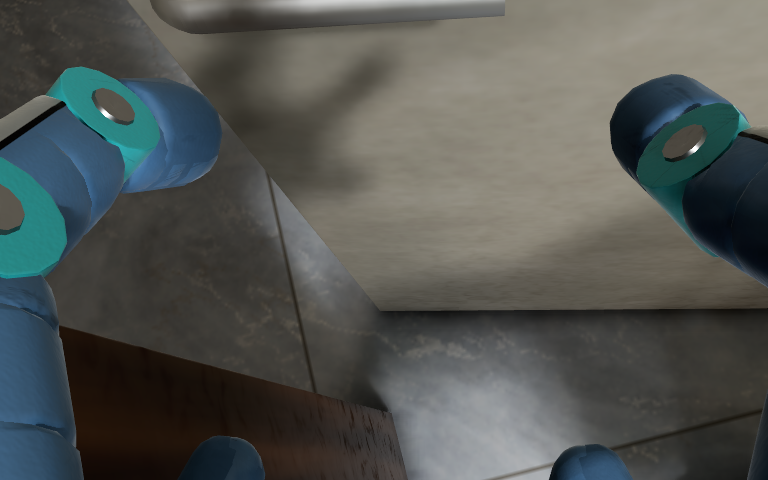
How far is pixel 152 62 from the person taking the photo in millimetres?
1445

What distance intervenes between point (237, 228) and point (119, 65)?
1.455ft

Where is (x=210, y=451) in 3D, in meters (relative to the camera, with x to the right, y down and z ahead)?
(-0.033, 0.041, 0.138)

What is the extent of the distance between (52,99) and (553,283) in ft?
3.143

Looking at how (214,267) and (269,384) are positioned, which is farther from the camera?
(214,267)

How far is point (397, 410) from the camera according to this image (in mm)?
1200

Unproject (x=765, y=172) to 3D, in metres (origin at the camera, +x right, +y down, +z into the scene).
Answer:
(0.038, -0.007, 0.071)

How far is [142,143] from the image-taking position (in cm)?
8.7

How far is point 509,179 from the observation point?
59.9 centimetres

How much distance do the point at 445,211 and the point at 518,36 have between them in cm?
31.2

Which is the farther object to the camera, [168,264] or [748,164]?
[168,264]

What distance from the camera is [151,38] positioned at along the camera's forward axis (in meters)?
1.460

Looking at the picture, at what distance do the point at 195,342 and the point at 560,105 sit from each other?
0.968 m

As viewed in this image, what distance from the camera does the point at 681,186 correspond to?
82 millimetres

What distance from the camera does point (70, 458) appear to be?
0.175ft

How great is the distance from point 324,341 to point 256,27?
101.7 cm

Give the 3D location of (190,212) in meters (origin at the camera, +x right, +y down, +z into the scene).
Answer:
(-0.363, -0.052, 1.346)

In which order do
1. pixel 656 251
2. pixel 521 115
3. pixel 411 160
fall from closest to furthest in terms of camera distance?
pixel 521 115 < pixel 411 160 < pixel 656 251

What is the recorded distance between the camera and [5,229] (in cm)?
6.1

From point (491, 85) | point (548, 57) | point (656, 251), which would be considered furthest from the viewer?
point (656, 251)

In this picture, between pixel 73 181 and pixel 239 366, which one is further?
pixel 239 366

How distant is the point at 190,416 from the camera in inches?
13.99

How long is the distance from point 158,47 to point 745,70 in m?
1.265
